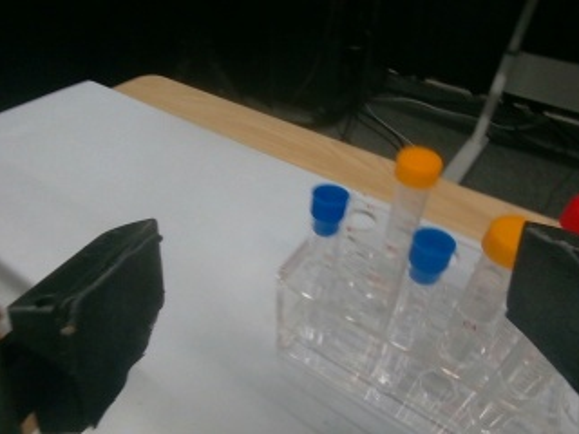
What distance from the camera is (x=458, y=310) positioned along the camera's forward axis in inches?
7.12

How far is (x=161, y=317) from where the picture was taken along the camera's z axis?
0.26 meters

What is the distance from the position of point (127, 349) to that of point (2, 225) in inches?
12.20

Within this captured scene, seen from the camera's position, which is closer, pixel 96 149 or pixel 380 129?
pixel 96 149

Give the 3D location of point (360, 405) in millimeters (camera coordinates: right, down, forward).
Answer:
(40, 105, 218)

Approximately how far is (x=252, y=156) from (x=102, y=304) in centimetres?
34.0

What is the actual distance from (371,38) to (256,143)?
1.24m

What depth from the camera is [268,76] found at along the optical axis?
1.51m

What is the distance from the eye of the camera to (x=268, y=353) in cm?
24.0

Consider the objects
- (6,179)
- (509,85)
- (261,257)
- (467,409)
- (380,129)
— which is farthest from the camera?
(380,129)

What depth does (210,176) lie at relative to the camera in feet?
1.22

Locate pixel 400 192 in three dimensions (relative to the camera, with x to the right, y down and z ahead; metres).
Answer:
(0.055, -0.012, 0.193)

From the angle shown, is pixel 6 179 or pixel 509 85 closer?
pixel 6 179

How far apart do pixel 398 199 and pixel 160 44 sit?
1.49 m

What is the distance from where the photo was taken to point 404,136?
5.475 ft

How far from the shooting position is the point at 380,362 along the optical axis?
9.30 inches

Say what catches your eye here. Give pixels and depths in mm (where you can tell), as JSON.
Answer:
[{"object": "blue-capped tube", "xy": [427, 272], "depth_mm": 153}, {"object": "clear plastic rack", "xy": [382, 360]}]

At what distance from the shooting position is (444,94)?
1.97m
